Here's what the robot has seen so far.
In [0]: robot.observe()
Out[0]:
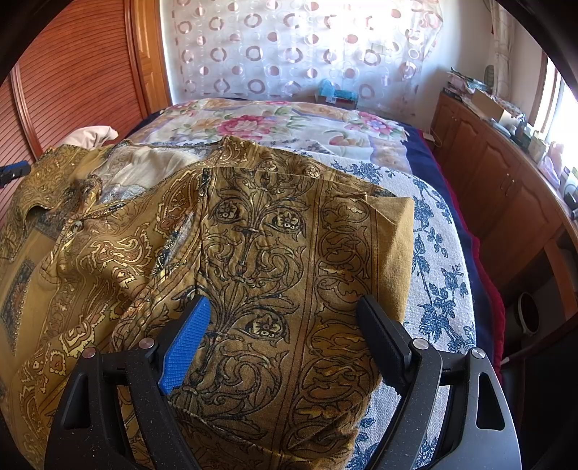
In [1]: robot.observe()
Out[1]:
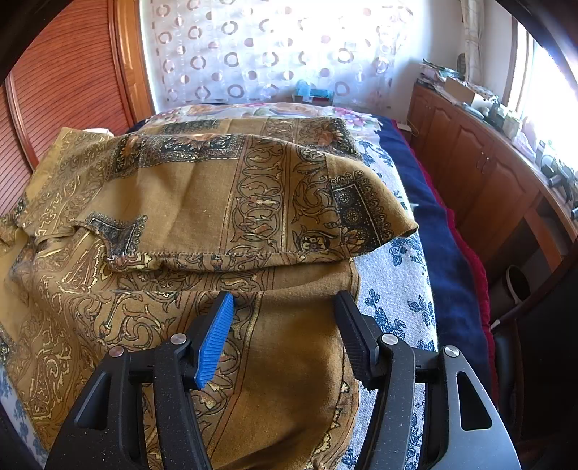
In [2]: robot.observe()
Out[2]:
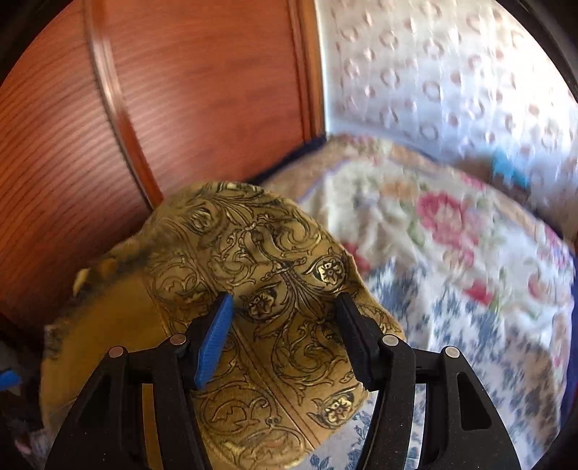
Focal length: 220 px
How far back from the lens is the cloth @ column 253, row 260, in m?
0.116 meters.
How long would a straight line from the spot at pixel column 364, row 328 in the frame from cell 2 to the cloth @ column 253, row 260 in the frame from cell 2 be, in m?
0.064 meters.
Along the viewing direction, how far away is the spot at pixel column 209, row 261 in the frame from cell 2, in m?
0.123 meters.
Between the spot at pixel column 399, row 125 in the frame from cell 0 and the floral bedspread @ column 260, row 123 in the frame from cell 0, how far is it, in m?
0.748 meters.
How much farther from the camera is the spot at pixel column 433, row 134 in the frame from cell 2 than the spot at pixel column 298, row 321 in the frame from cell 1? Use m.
1.071 meters.
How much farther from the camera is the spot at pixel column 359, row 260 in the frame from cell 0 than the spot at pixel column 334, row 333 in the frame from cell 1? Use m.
0.022 meters.
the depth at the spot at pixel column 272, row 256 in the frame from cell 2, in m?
0.114 meters.
